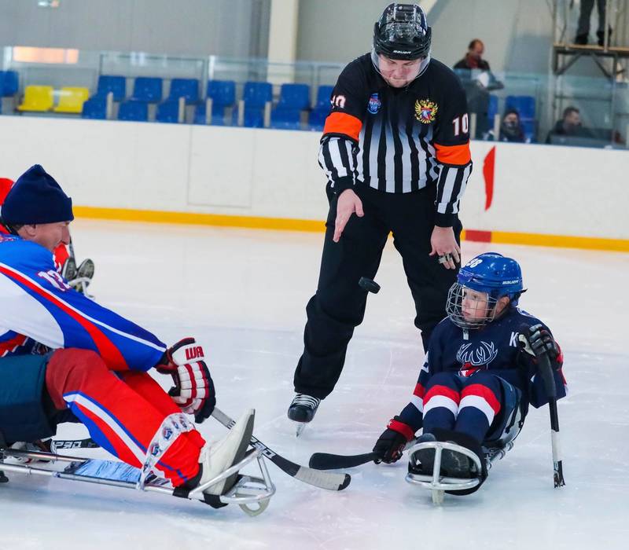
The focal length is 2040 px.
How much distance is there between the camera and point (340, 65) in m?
18.7

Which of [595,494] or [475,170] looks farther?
[475,170]

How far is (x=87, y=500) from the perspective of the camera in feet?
14.5

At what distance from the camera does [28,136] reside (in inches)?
702

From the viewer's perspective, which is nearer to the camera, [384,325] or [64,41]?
[384,325]

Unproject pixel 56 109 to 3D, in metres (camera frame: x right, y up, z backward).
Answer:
(-2.32, 1.49, -18.34)

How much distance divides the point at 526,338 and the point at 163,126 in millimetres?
13313

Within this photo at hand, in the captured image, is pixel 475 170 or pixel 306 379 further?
pixel 475 170

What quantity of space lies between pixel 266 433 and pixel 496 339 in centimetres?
98

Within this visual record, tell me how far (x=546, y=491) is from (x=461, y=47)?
17.5 meters

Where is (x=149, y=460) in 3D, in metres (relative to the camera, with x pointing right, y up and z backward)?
(-0.32, -0.36, -3.96)

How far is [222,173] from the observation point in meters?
17.7

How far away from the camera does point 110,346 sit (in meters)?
4.14

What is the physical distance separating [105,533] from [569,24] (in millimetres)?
17809

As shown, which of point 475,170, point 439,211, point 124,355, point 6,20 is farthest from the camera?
point 6,20

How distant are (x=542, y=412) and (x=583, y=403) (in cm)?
31

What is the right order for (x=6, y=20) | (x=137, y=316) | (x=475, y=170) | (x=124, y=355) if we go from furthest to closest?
(x=6, y=20) → (x=475, y=170) → (x=137, y=316) → (x=124, y=355)

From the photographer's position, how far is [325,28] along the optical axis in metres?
22.4

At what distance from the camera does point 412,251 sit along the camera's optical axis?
18.7 ft

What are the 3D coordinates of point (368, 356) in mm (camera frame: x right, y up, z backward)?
(209, -316, -7922)

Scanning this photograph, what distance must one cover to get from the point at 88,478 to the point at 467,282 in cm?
120

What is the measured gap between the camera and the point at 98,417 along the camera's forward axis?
157 inches

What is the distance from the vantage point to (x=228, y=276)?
11742 millimetres
